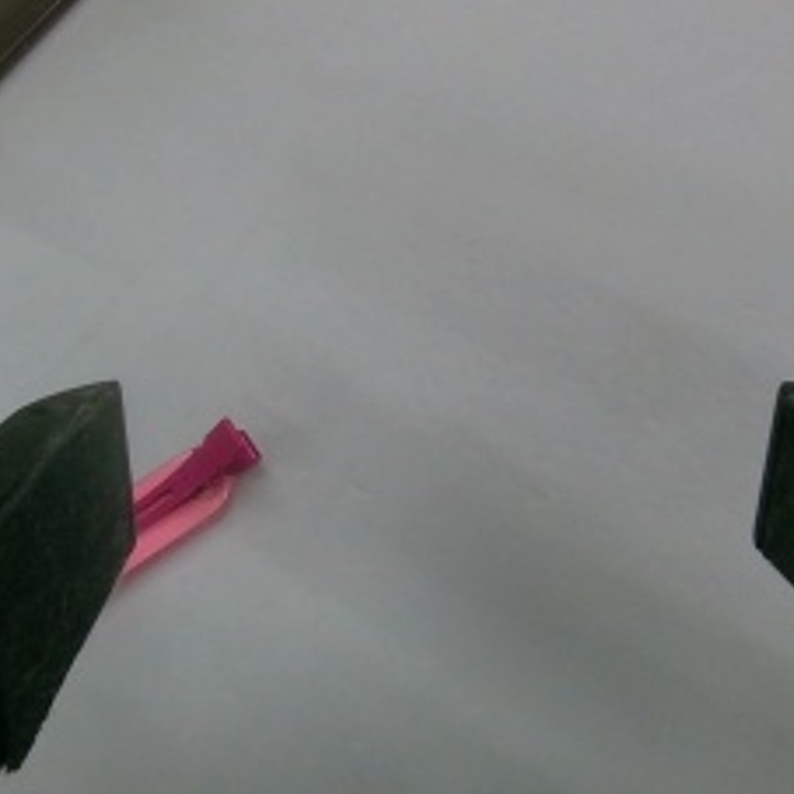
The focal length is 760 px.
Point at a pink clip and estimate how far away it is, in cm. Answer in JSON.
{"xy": [180, 494], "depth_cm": 14.5}
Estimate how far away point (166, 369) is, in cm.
16.4
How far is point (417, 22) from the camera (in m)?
0.206
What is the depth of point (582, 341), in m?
0.162
